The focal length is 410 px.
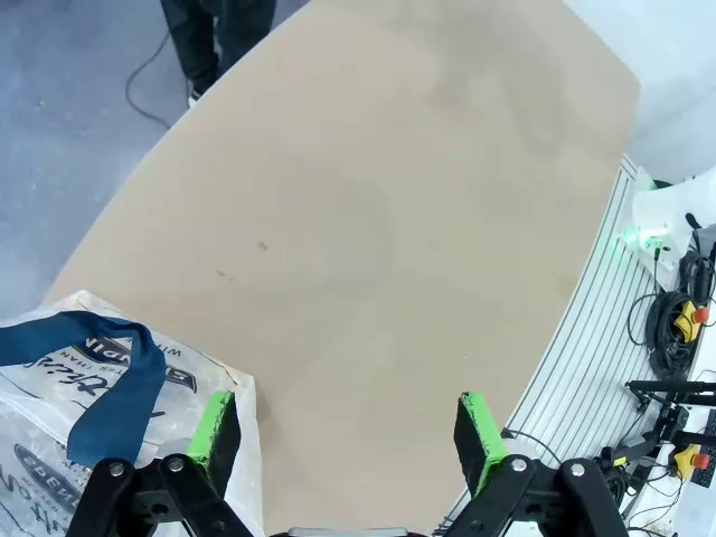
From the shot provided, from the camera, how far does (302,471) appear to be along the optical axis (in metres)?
0.455

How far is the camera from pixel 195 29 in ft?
3.151

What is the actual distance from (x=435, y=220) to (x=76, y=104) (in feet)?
4.986

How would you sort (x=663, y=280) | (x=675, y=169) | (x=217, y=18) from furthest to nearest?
(x=675, y=169) → (x=217, y=18) → (x=663, y=280)

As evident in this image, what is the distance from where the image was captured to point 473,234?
0.536 metres

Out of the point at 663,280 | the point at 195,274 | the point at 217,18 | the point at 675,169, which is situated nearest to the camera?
the point at 195,274

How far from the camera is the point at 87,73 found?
123.8cm

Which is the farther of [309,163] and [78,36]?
[78,36]

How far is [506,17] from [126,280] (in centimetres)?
74.5

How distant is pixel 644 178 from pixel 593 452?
2.247ft

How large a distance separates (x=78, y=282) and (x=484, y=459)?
0.492m

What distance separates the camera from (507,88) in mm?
578

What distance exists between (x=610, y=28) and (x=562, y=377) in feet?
3.120

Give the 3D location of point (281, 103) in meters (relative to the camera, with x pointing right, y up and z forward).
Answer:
(-0.100, 0.224, 0.493)

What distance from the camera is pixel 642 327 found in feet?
2.650

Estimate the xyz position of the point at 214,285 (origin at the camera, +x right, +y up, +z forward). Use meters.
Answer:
(-0.168, -0.014, 0.455)

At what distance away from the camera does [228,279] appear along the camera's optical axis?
1.508 ft

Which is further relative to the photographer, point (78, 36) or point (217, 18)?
point (78, 36)

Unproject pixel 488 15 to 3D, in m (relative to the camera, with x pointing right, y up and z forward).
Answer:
(0.232, 0.460, 0.591)

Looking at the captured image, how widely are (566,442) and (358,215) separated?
2.171ft

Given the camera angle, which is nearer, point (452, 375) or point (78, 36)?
point (452, 375)

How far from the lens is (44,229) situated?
1.163 m

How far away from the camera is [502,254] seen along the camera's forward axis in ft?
1.782
